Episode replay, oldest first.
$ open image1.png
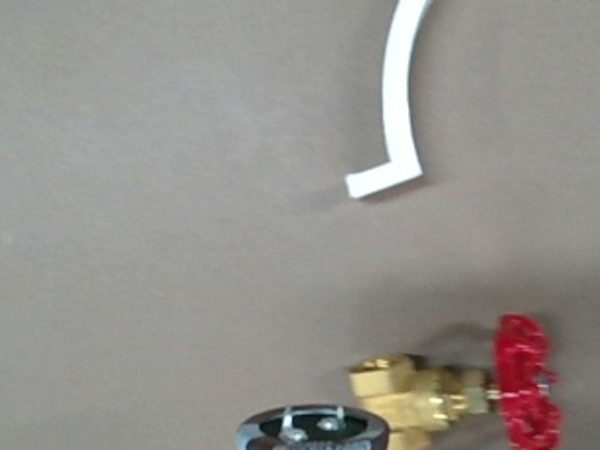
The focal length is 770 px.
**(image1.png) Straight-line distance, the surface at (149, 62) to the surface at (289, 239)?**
88 mm.

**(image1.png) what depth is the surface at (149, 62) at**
309 mm.

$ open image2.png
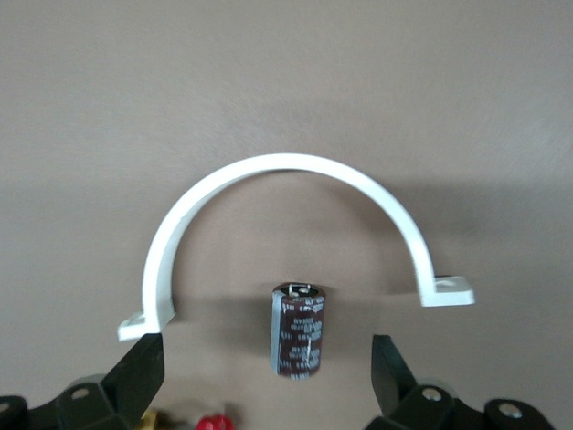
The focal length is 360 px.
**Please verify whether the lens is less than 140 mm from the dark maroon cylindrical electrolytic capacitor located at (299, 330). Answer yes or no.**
No.

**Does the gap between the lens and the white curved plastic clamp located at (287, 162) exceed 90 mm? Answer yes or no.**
Yes.

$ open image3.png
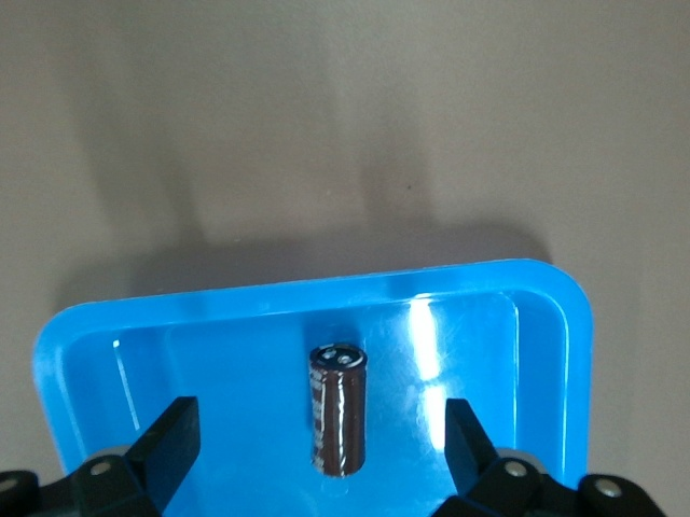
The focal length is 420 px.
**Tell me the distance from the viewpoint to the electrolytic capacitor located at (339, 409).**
201 mm.

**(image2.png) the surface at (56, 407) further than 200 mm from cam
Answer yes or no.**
No.

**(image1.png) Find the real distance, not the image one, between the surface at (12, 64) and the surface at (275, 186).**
116 mm.

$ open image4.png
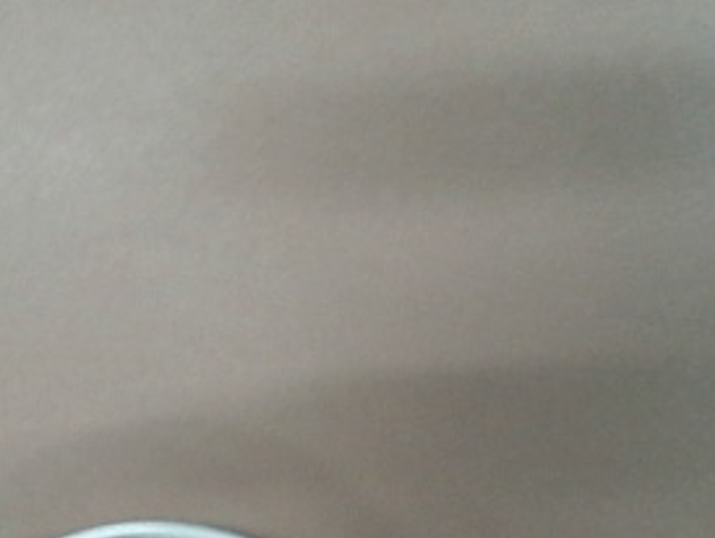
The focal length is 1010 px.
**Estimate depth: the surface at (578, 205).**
305 mm.

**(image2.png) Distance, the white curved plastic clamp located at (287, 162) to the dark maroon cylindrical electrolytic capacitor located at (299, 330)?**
90 mm.

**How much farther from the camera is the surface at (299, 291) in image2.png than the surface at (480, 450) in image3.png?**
88 mm.

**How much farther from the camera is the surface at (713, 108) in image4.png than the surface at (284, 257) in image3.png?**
90 mm.

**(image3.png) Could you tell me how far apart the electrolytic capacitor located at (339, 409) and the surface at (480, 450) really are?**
97 mm.

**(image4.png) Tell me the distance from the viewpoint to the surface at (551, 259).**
306 mm.

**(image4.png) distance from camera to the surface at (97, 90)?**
293 mm.

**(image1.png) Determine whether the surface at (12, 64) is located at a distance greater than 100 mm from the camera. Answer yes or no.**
Yes.

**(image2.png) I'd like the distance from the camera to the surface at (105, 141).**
217 mm.

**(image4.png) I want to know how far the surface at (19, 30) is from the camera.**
289 mm.

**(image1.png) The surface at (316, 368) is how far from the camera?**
300 mm.

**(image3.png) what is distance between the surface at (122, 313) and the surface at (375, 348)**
124 mm.

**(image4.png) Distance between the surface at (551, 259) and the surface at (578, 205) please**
17 mm.

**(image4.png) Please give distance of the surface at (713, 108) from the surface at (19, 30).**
199 mm.

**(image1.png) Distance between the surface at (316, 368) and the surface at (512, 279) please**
84 mm.

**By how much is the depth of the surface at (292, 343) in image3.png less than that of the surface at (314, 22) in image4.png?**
71 mm.

